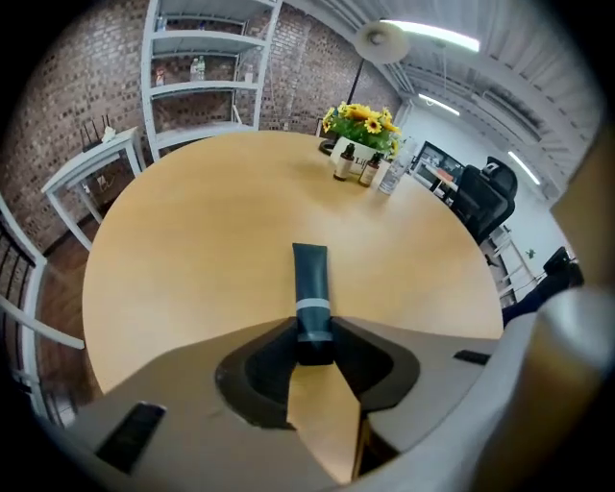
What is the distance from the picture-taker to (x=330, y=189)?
0.276 meters

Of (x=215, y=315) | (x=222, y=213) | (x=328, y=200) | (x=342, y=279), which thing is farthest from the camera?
(x=328, y=200)

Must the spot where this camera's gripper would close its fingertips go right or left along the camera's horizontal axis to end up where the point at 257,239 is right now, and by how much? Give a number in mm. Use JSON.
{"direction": "left", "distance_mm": 69}

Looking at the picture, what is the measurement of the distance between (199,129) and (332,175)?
1.616 meters

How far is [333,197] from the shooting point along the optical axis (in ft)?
0.854

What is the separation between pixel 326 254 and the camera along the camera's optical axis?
15.3 centimetres

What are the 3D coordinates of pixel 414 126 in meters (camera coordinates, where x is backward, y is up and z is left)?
(-3.565, 4.001, -3.600)

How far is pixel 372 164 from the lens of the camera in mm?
284

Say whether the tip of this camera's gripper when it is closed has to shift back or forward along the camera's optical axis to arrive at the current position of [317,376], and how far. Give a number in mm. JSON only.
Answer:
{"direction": "back", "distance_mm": 22}

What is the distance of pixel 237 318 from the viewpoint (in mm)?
104

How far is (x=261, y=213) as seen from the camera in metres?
0.189

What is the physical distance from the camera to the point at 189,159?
0.844 ft

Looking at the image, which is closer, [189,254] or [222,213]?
[189,254]

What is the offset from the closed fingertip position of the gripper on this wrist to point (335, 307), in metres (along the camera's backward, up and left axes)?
(-0.019, -0.009, -0.016)

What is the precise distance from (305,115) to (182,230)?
287.8 cm

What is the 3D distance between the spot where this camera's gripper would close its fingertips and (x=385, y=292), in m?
0.090

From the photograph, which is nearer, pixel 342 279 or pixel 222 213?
pixel 342 279

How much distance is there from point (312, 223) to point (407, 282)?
6.01 inches

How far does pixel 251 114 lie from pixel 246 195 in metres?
2.209

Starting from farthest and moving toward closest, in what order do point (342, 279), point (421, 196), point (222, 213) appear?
point (421, 196) → point (222, 213) → point (342, 279)

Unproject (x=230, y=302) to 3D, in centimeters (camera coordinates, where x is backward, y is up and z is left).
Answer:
(-11.0, -5.2, 6.9)

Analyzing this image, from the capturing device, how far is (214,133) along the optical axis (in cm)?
98.1

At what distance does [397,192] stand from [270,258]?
40.9 centimetres

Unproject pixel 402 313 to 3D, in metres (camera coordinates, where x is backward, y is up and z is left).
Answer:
(-0.138, -0.081, -0.103)

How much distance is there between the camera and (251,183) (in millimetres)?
232

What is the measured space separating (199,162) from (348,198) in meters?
0.332

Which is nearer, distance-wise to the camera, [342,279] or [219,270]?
[219,270]
